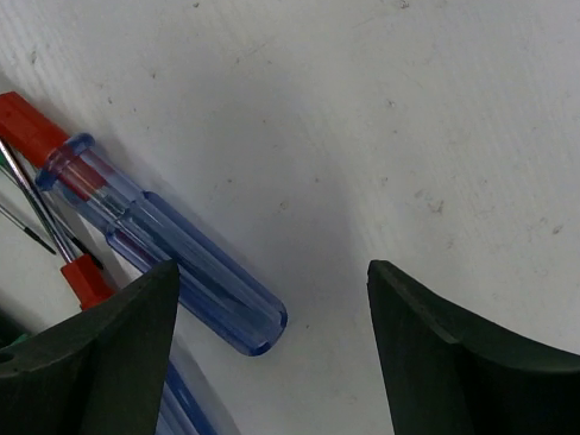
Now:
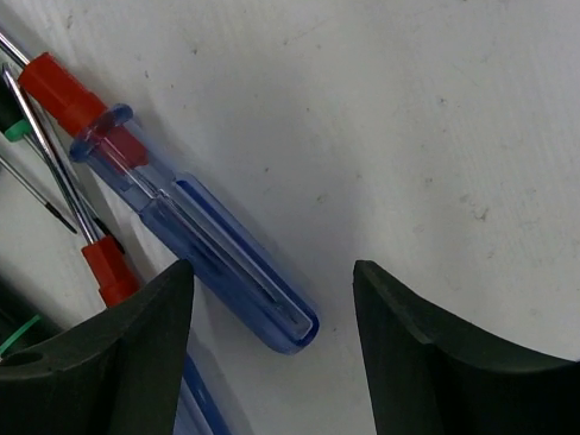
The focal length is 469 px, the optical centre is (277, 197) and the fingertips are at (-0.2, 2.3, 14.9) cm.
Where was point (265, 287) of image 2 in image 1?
[233, 292]
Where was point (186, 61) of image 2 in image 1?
[145, 85]
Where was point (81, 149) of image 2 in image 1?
[46, 178]
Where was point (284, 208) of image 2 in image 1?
[248, 216]
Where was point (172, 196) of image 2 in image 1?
[136, 214]
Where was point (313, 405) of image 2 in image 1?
[294, 401]
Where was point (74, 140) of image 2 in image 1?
[39, 170]
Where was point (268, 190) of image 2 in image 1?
[232, 201]
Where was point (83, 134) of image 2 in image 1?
[46, 165]
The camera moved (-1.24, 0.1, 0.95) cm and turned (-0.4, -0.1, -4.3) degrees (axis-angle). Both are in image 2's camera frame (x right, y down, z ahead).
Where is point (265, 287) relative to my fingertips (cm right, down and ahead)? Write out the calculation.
Same point in image 1: (233, 292)
Lens distortion: small
Corrected for the turn = (233, 292) rotated by (0.4, 0.1, 4.3) degrees = (227, 285)
Parallax in x = 227 − 265 = -38 px
Pixels from centre = 227 − 277 = -50 px
Depth = (focal length × move right − pixels from centre × move ahead) / parallax = (469 × (-1.24) − (-50) × 0.95) / (-38) = (-581.56 − (-47.5)) / (-38) = -534.06 / (-38) = 14.1 cm
Right of the camera = (x − centre x) × depth / focal length = (265 − 277) × 14.1 / 469 = -0.4 cm
Down from the camera = (y − centre y) × depth / focal length = (287 − 197) × 14.1 / 469 = 2.7 cm
From the fingertips = (right, down, depth) − fingertips = (-0.4, 2.7, 14.1) − (-0.2, 2.3, 14.9) = (-0.2, 0.4, -0.8) cm
Is that point where the fingertips would close? yes
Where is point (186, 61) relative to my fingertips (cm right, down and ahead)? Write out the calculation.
Same point in image 1: (145, 85)
Lens distortion: small
Corrected for the turn = (145, 85) rotated by (0.4, 0.1, 4.3) degrees = (155, 72)
Parallax in x = 155 − 186 = -31 px
Pixels from centre = 155 − 277 = -122 px
Depth = (focal length × move right − pixels from centre × move ahead) / parallax = (469 × (-1.24) − (-122) × 0.95) / (-31) = (-581.56 − (-115.9)) / (-31) = -465.66 / (-31) = 15.0 cm
Right of the camera = (x − centre x) × depth / focal length = (186 − 277) × 15.0 / 469 = -2.9 cm
Down from the camera = (y − centre y) × depth / focal length = (61 − 197) × 15.0 / 469 = -4.3 cm
From the fingertips = (right, down, depth) − fingertips = (-2.9, -4.3, 15.0) − (-0.2, 2.3, 14.9) = (-2.7, -6.6, 0.1) cm
Is that point where the fingertips would close? no
